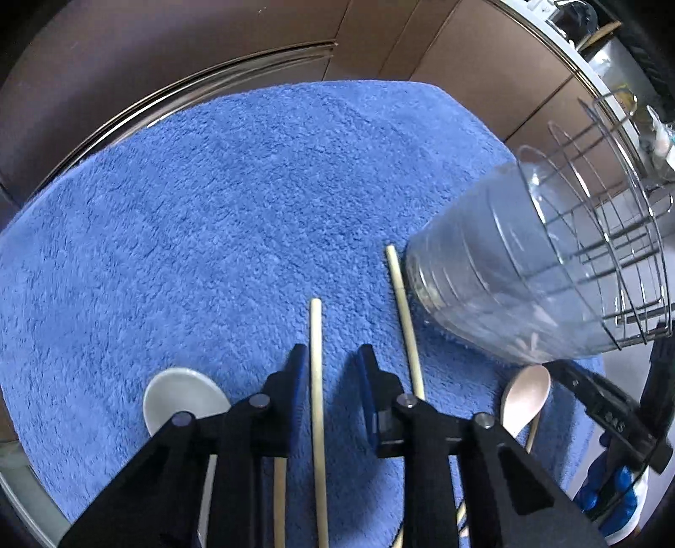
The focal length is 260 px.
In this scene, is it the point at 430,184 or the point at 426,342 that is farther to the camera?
the point at 430,184

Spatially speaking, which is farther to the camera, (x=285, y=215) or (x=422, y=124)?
(x=422, y=124)

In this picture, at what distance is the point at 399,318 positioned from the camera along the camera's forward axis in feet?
0.510

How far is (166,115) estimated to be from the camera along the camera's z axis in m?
0.225

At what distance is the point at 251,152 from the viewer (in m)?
0.160

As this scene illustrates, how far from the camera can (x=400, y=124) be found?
22.4 centimetres

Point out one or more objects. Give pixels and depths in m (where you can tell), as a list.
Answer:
- clear plastic container (506, 274)
- wire rack (611, 236)
- fluffy blue towel (232, 202): 0.145 m
- pale wooden chopstick (314, 379): 0.128 m
- pale pink spoon (527, 396): 0.149 m
- white spoon (182, 396): 0.095 m

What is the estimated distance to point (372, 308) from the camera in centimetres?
15.2

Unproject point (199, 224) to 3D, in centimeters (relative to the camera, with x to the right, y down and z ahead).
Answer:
(-7.9, -3.5, 13.5)

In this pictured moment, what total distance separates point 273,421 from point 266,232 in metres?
0.106

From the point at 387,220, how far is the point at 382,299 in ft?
0.192

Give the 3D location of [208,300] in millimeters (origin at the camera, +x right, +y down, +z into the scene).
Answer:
(-66, 9, 125)

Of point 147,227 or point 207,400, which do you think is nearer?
point 207,400

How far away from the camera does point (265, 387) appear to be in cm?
9.3

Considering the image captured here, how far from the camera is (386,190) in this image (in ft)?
0.607

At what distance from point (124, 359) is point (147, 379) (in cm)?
1.8

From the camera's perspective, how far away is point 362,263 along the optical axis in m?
0.160

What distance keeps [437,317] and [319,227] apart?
0.092 m
